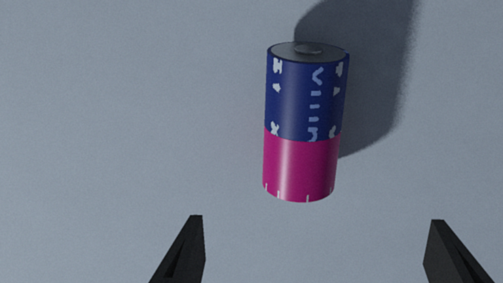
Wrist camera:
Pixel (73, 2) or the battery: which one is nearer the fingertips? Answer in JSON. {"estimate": "battery"}
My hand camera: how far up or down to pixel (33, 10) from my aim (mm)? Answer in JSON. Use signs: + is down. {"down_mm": -49}
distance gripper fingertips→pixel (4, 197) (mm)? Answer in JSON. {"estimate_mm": 187}
